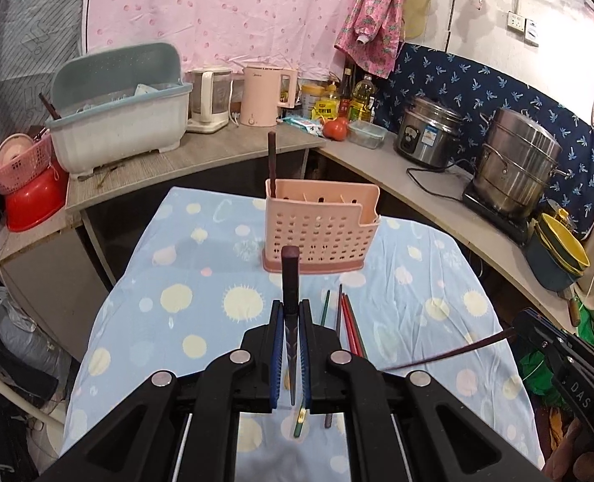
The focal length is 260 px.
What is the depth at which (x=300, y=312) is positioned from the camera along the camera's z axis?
11.1cm

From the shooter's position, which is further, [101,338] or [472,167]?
[472,167]

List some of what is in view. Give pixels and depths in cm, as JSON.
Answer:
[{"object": "tablecloth", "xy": [207, 303], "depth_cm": 36.4}, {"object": "basket", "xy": [322, 231], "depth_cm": 38.7}]

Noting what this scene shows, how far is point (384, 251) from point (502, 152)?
0.531m

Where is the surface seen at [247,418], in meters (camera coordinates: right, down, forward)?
(-0.057, 0.211, 0.247)

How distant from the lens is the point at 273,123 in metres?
0.884

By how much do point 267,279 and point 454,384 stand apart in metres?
0.356

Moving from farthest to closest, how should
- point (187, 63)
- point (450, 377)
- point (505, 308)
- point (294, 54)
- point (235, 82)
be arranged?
point (294, 54) > point (235, 82) > point (187, 63) > point (505, 308) > point (450, 377)

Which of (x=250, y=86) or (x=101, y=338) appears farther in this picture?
(x=250, y=86)

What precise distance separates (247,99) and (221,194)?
1.549 ft

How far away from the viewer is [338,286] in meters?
0.428

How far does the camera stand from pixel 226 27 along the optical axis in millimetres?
663

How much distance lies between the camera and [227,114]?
0.803 meters

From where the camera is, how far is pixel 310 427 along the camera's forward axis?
0.816 ft

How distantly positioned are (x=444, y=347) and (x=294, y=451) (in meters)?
0.280

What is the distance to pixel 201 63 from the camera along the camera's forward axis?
2.313ft

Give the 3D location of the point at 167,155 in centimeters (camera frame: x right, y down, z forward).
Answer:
(-34.8, -23.2, 60.2)

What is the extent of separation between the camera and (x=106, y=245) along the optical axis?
69.8 cm
